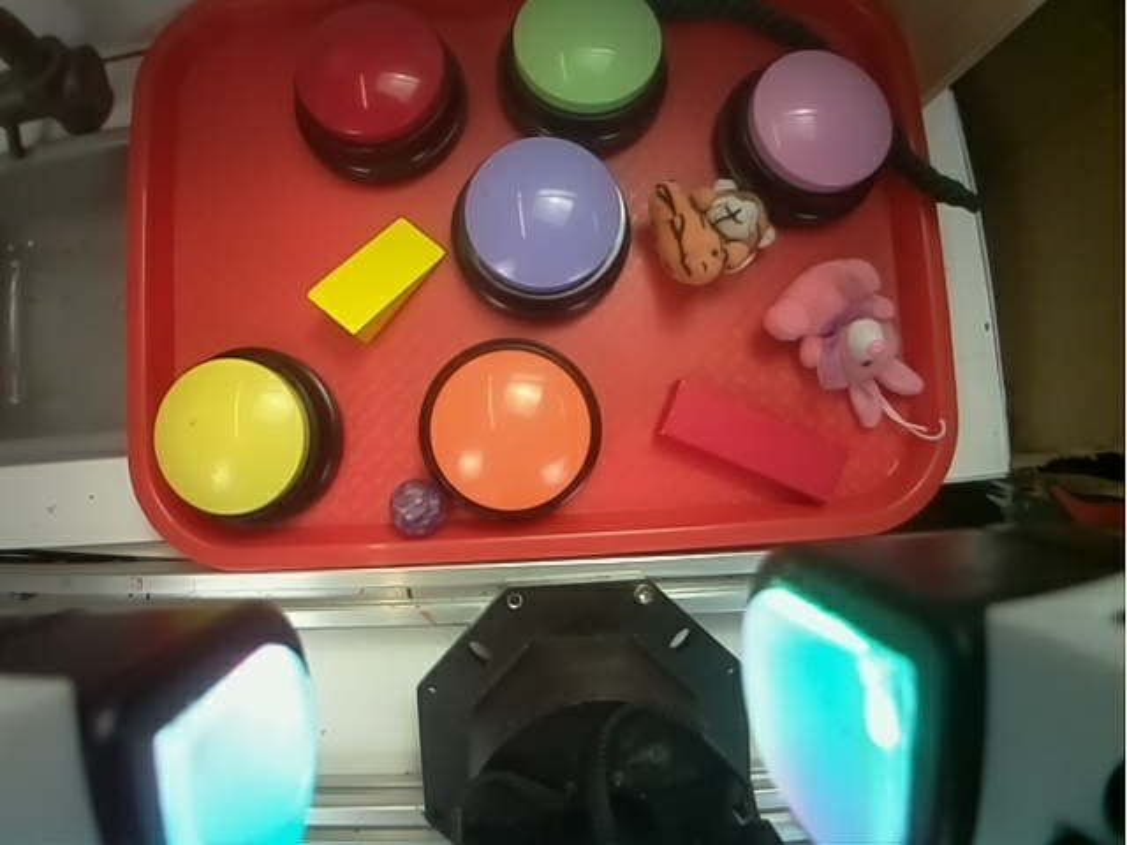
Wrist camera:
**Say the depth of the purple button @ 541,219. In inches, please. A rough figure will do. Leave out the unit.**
10

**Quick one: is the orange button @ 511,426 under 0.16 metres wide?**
yep

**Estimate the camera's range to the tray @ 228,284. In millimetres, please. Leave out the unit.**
290

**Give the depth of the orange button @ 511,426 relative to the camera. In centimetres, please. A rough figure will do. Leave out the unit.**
26

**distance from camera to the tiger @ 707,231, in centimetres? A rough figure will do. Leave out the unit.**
27

